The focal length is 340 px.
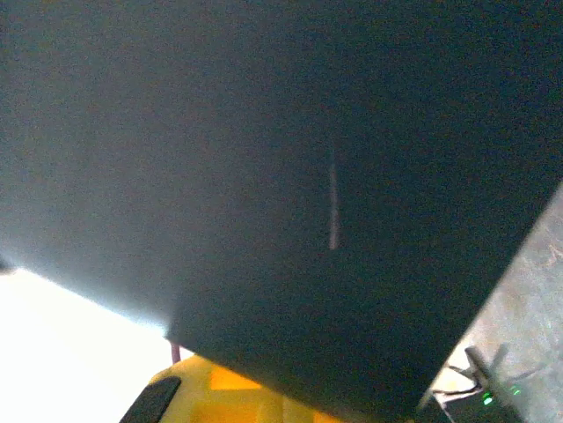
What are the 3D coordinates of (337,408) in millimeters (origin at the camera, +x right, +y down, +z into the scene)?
(9, 34, 58)

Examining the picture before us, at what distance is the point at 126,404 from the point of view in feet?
2.012

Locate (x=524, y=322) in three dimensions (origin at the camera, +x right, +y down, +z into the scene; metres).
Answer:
(0.177, 0.084, 0.252)

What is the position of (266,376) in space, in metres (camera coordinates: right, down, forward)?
(-0.003, 0.028, 0.057)

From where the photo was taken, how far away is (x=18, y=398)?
59.7 cm

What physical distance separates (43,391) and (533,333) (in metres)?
0.744

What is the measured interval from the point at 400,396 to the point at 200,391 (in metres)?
0.034

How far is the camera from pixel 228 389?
0.061 meters

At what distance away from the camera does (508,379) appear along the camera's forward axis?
1.154 feet

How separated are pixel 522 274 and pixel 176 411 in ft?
0.789

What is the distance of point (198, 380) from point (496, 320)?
0.336m

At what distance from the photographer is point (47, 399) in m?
0.599

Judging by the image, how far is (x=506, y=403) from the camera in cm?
39.9

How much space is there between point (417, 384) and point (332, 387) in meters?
0.013

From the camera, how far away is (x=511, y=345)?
30.2 cm

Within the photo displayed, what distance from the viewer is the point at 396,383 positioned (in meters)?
0.052

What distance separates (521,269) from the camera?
0.729 feet
